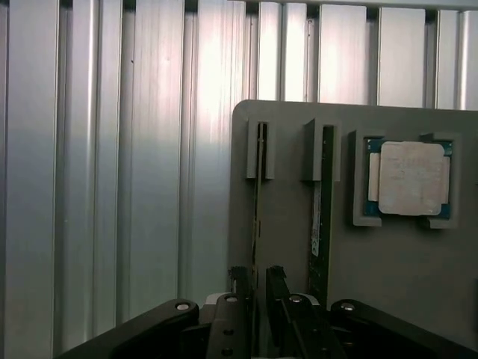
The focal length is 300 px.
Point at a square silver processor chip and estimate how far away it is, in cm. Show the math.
Location: (411, 185)
Edges: (409, 215), (413, 142)
Size in the image = √((413 - 409)² + (215 - 142)²) = 73 px
Real size ≈ 4.3 cm
Distance from the camera = focal length × real size / size in the image = 300 × 4.3 / 73 = 17.7 cm
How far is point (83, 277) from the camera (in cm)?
18.8
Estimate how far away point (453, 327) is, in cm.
18.6
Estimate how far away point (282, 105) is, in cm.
18.5
